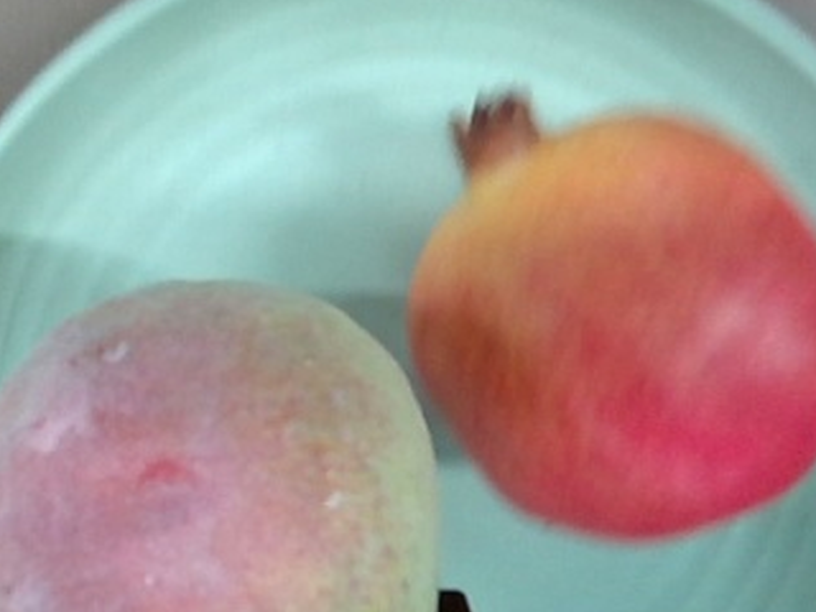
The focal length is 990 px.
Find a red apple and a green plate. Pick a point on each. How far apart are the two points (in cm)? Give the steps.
Red apple: at (631, 320), depth: about 15.3 cm
Green plate: at (215, 138), depth: about 20.9 cm
Difference in the image plane: about 7.6 cm
Depth difference = 20.9 - 15.3 = 5.6 cm
Total distance = sqrt(difference in the image plane^2 + depth difference^2) = sqrt(7.6^2 + 5.6^2) = 9.4 cm
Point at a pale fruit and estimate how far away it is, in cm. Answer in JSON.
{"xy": [200, 549], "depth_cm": 11.4}
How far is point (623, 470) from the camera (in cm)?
15.9
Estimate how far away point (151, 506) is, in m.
0.115
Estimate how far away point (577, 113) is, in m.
0.209
